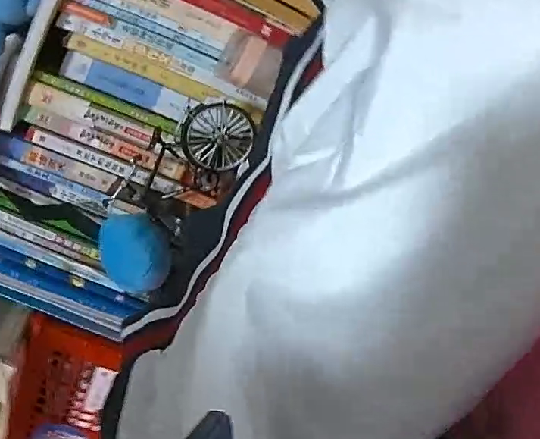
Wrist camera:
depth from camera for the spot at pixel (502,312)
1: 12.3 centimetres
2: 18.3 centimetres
1: 12.3 centimetres
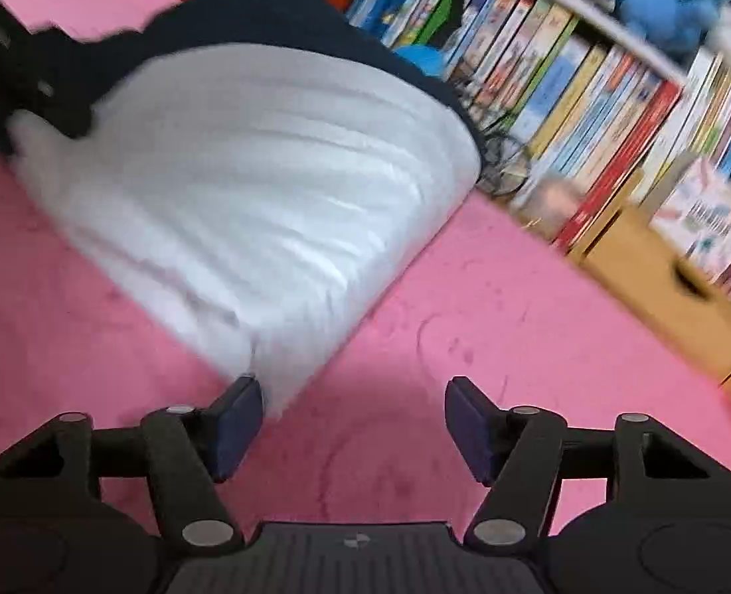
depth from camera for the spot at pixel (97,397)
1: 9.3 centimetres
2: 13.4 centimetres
2: 13.4 centimetres
